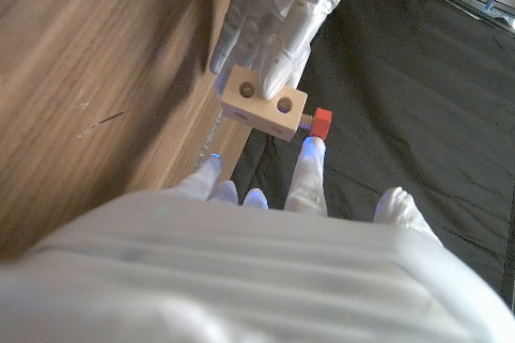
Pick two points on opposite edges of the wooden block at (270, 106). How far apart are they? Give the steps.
Real size: about 5.8 cm
Edge pixels: (225, 88), (299, 118)
Size in pixels = sqrt((299 - 225)^2 + (118 - 88)^2) = 80 px
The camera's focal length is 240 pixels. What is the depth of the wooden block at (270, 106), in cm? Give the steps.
Depth = focal length * real size / size in pixels = 240 * 5.8 / 80 = 17.4 cm
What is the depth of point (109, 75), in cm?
15.7
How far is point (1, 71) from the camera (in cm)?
10.4
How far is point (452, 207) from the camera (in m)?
0.678
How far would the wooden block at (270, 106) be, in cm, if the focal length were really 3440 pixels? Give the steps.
Depth = focal length * real size / size in pixels = 3440 * 5.8 / 80 = 249.4 cm
